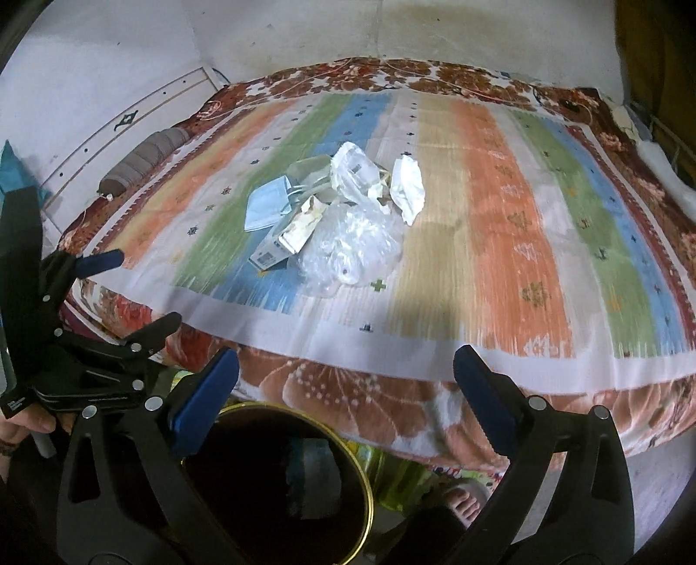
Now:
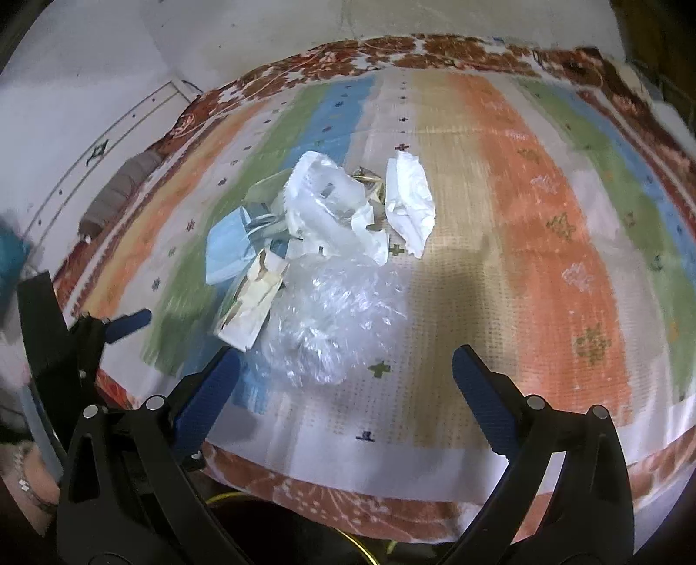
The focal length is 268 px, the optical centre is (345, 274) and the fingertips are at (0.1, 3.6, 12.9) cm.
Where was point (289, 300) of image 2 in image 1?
[328, 224]
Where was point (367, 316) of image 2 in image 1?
[378, 239]
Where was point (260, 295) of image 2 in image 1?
[307, 222]
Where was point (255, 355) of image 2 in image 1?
[297, 262]
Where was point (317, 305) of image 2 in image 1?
[348, 226]
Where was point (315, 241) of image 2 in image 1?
[347, 196]
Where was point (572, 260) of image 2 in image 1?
[524, 240]
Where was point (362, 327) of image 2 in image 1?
[374, 245]
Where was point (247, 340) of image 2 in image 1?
[296, 246]
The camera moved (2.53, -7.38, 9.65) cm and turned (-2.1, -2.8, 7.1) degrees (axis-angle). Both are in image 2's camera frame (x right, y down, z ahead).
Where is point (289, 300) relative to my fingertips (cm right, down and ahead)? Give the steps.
In image 1: (328, 224)
Lens distortion: small
Without the rotation = (328, 224) rotated by (2.1, 2.8, -7.1) degrees = (334, 216)
Shift in y = 216 - 300 = -84 px
Pixels from centre = 216 - 274 = -58 px
Depth = (focal length × move down - pixels from centre × move ahead) / shift = (268 × (-7.38) - (-58) × 9.65) / (-84) = (-1977.84 - (-559.7)) / (-84) = -1418.14 / (-84) = 16.9 cm
Right of the camera = (x - centre x) × depth / focal length = (289 - 345) × 16.9 / 268 = -3.5 cm
Down from the camera = (y - centre y) × depth / focal length = (300 - 274) × 16.9 / 268 = 1.6 cm
Offset = (right, down, depth) - fingertips = (-3.5, 1.6, 16.9) - (0.1, 3.6, 12.9) = (-3.6, -2.0, 4.0) cm
Would closing now pinch that exact spot? no
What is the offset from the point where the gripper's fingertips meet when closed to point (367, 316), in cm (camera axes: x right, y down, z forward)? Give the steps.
In image 1: (378, 239)
Lens distortion: small
Without the rotation = (378, 239) rotated by (2.1, 2.8, -7.1) degrees = (386, 224)
Shift in y = 224 - 316 = -92 px
Pixels from centre = 224 - 274 = -50 px
Depth = (focal length × move down - pixels from centre × move ahead) / shift = (268 × (-7.38) - (-50) × 9.65) / (-92) = (-1977.84 - (-482.5)) / (-92) = -1495.34 / (-92) = 16.3 cm
Right of the camera = (x - centre x) × depth / focal length = (367 - 345) × 16.3 / 268 = 1.3 cm
Down from the camera = (y - centre y) × depth / focal length = (316 - 274) × 16.3 / 268 = 2.6 cm
Offset = (right, down, depth) - fingertips = (1.3, 2.6, 16.3) - (0.1, 3.6, 12.9) = (1.2, -1.0, 3.4) cm
Would closing now pinch that exact spot? no
